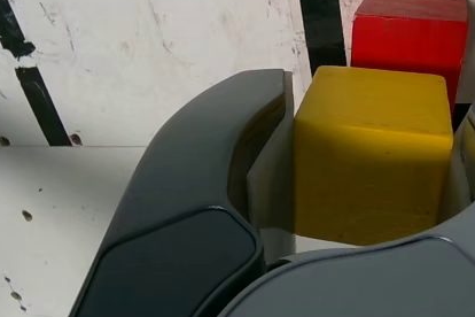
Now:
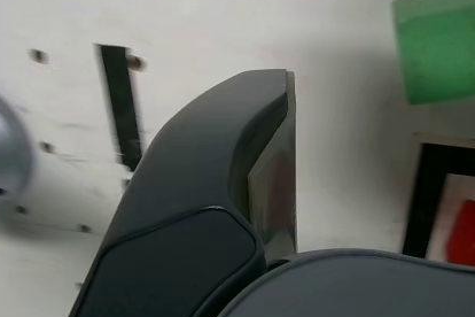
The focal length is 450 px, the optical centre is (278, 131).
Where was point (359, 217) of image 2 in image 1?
[253, 57]
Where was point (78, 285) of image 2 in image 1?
[23, 213]
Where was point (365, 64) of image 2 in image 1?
out of view
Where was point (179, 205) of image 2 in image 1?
on the gripper
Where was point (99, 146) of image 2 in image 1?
out of view
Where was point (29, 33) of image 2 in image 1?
out of view
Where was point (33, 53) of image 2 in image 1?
out of view
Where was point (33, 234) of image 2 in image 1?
out of view
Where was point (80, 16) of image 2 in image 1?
out of view
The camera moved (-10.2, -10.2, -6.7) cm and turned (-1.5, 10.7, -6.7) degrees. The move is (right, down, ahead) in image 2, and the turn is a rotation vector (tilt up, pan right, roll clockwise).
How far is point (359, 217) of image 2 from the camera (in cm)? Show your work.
In image 1: (253, 57)
Lens distortion: small
Corrected for the turn = (253, 57) rotated by (1.5, -10.7, 6.7) degrees = (177, 35)
Disparity in x = 177 - 359 = -182 px
Pixels from centre = 177 - 278 = -101 px
Depth = (focal length * move right - pixels from centre * move ahead) / disparity = (450 * (-10.2) - (-101) * (-6.7)) / (-182) = (-4590 - 676.7) / (-182) = -5266.7 / (-182) = 28.9 cm
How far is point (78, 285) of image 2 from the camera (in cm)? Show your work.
In image 1: (23, 213)
Lens distortion: small
Corrected for the turn = (23, 213) rotated by (1.5, -10.7, 6.7) degrees = (-110, 172)
Disparity in x = -110 - 78 = -188 px
Pixels from centre = -110 - 278 = -388 px
Depth = (focal length * move right - pixels from centre * move ahead) / disparity = (450 * (-10.2) - (-388) * (-6.7)) / (-188) = (-4590 - 2599.6) / (-188) = -7189.6 / (-188) = 38.2 cm
